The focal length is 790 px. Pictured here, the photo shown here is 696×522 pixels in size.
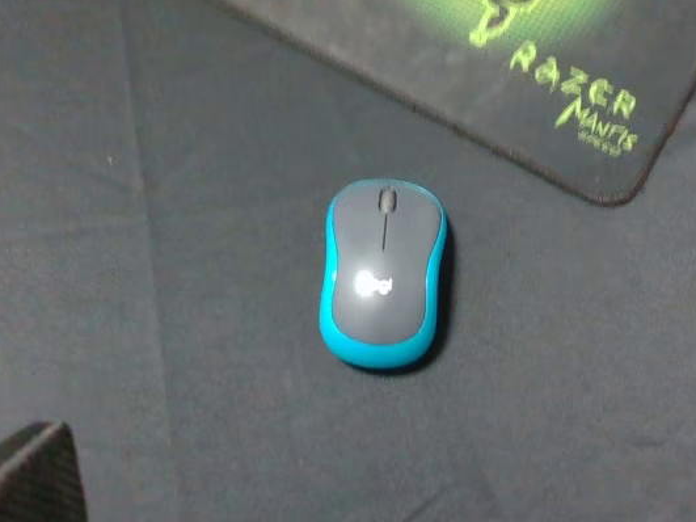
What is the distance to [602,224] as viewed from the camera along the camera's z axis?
401 mm

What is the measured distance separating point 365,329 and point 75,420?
135 millimetres

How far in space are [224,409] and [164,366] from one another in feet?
0.12

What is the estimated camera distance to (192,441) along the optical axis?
356 mm

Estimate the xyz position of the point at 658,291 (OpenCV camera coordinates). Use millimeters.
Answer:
(153, 15, 388)

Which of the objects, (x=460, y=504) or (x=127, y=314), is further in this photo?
(x=127, y=314)

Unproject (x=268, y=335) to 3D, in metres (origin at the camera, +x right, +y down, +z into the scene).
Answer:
(-0.038, 0.035, 0.375)

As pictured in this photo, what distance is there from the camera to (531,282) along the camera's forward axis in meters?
0.39

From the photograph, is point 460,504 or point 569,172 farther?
point 569,172

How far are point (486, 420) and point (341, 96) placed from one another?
186mm

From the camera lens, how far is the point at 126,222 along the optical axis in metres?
0.40

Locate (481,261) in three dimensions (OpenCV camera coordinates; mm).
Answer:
(66, 0, 392)

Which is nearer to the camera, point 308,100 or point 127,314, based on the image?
point 127,314

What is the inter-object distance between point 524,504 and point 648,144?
19.9cm

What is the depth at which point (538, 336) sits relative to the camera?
0.38m

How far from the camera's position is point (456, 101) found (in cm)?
42.5

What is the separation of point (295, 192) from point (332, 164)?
25 millimetres

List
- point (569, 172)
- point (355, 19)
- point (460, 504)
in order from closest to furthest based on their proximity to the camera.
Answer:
point (460, 504), point (569, 172), point (355, 19)

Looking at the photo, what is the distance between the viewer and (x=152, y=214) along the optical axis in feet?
1.31

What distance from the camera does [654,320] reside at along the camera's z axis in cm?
38.2

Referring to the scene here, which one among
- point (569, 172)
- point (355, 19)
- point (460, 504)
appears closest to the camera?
point (460, 504)

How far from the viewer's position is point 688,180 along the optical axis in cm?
41.2
